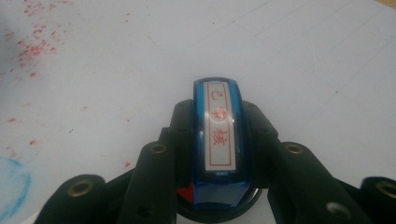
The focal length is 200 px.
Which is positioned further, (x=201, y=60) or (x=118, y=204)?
(x=201, y=60)

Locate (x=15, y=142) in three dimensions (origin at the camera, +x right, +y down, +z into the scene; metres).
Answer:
(-0.129, 0.022, 0.143)

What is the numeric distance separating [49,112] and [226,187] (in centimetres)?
15.0

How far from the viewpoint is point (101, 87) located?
168 millimetres

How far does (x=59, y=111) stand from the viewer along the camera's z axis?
15.6cm

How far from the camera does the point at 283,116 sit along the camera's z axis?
0.503 ft

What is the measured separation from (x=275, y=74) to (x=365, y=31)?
0.118m

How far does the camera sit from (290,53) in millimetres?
190

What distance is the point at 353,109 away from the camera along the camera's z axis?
157mm

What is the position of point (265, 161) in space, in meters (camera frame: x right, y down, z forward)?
(0.026, 0.019, 0.077)

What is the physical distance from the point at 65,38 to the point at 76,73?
0.168 ft

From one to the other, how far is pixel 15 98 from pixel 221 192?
0.593ft

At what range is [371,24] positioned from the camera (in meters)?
0.211

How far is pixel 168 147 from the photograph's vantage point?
2.87 inches

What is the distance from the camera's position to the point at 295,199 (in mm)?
55

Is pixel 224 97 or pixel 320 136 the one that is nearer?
pixel 224 97

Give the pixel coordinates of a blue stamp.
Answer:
[219, 140]

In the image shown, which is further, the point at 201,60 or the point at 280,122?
the point at 201,60
